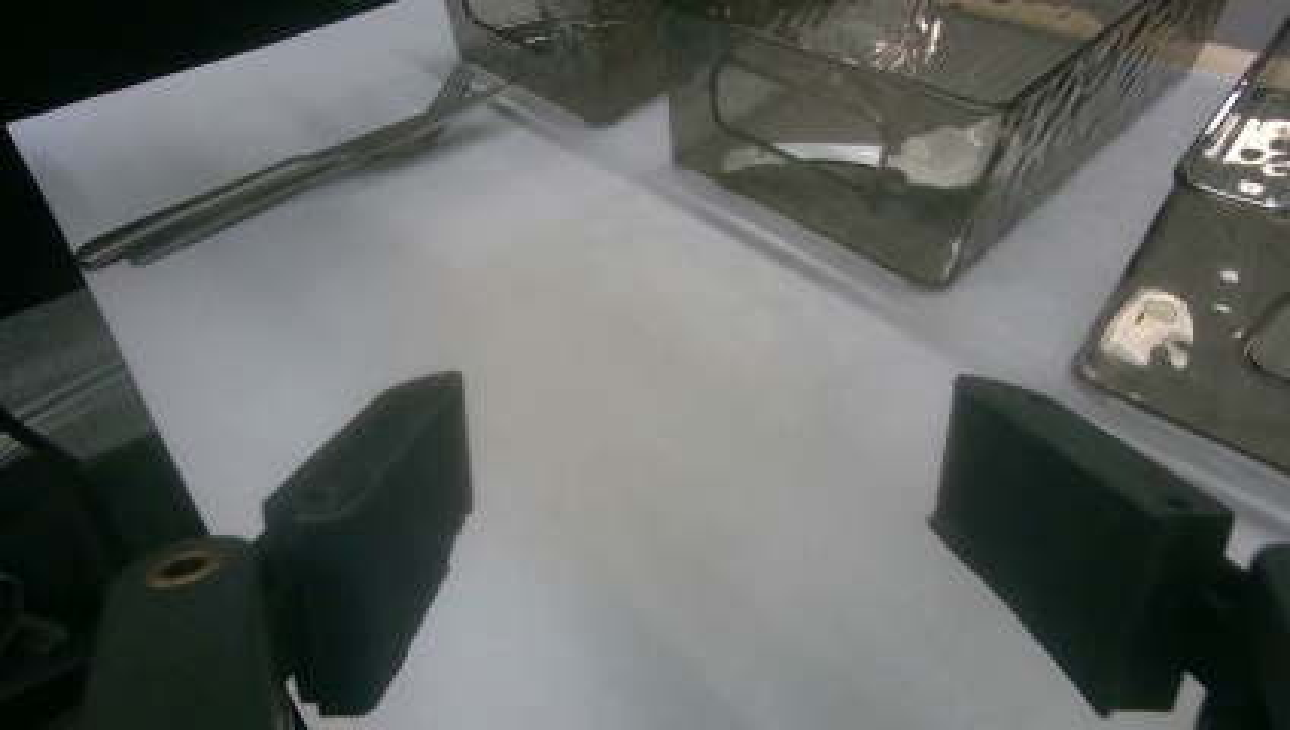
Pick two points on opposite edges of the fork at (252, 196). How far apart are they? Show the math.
True size: about 20.1 cm
Endpoints: (104, 267), (464, 96)
Size in pixels = sqrt((464 - 104)^2 + (267 - 96)^2) = 399 px
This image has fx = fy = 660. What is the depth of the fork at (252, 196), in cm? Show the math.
Depth = focal length * true size / size in pixels = 660 * 20.1 / 399 = 33.2 cm
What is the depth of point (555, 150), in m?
0.346
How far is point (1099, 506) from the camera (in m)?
0.073
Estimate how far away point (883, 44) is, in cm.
39.7
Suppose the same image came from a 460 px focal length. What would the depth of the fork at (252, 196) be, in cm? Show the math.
Depth = focal length * true size / size in pixels = 460 * 20.1 / 399 = 23.2 cm
